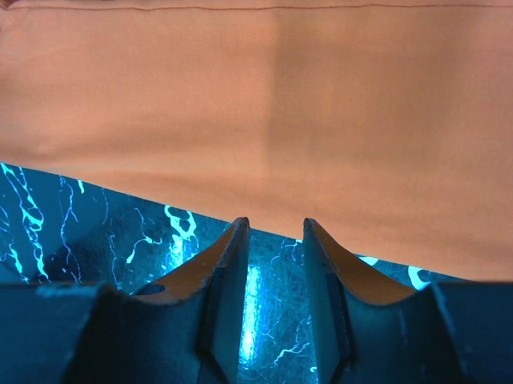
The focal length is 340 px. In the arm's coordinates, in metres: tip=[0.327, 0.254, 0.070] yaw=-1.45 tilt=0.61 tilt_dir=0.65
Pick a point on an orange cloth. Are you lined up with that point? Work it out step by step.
Orange cloth: pixel (372, 105)
Where the gripper would land if it went straight down: (306, 184)
Offset right in the picture ≈ 0.034 m
Offset up in the picture ≈ 0.047 m
Picture right, in the arm's axes = (cos(yaw), sin(yaw)) = (cos(-1.45), sin(-1.45)) = (0.121, -0.993)
Picture up, in the arm's axes = (-sin(yaw), cos(yaw)) = (0.993, 0.121)
Move = offset right × picture right + offset up × picture up = 0.034 × (0.121, -0.993) + 0.047 × (0.993, 0.121) = (0.051, -0.028) m
Goal = tip + move = (0.327, 0.254) + (0.051, -0.028) = (0.378, 0.226) m
Distance to move = √(0.051² + (-0.028)²) = 0.058 m
Lined up (within 0.02 m)? 0.058 ≥ 0.02, so no
